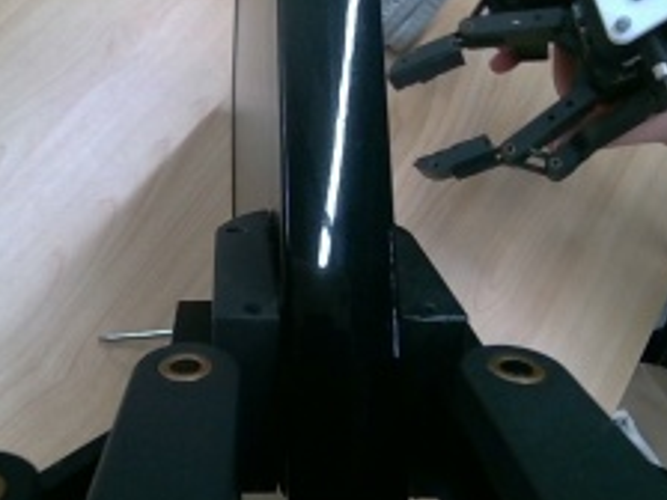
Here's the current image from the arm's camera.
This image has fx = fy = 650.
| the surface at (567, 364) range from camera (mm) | 466 |
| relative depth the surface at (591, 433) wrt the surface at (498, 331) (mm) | -378 |
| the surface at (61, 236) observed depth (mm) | 333 |
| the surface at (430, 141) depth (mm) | 453 |
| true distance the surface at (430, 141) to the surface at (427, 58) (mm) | 108 |
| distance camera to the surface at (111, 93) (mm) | 362 |
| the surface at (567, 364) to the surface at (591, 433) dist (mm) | 424 |
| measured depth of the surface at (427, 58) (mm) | 350 |
